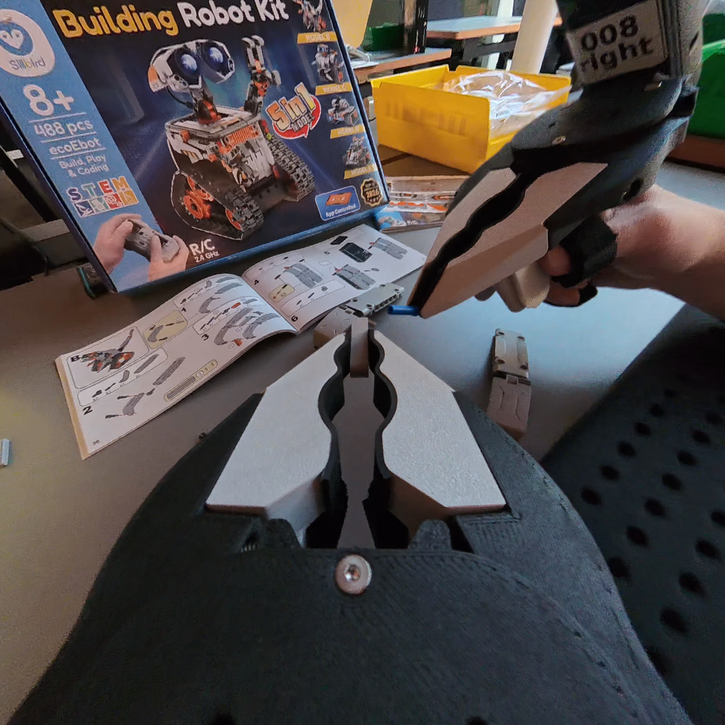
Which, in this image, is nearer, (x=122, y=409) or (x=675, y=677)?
(x=675, y=677)

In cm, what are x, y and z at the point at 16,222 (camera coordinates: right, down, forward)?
(-244.0, -98.8, 214.7)

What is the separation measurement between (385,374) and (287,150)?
0.331 meters

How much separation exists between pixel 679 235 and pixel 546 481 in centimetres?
19.3

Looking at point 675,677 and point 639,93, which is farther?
point 639,93

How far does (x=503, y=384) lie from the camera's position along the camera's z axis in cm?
21.1

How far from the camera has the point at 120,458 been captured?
0.697 feet

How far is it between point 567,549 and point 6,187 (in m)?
4.359

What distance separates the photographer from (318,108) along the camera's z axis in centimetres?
33.2

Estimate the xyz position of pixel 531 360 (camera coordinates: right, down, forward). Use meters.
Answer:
(0.141, -0.002, 0.255)

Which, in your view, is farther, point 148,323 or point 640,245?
point 148,323

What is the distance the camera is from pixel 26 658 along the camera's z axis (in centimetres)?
14.7

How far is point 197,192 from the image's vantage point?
298mm

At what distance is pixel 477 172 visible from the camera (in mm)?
190

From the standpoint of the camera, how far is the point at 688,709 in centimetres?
11.6

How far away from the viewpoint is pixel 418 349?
0.881ft

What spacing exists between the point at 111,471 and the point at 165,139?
11.48 inches
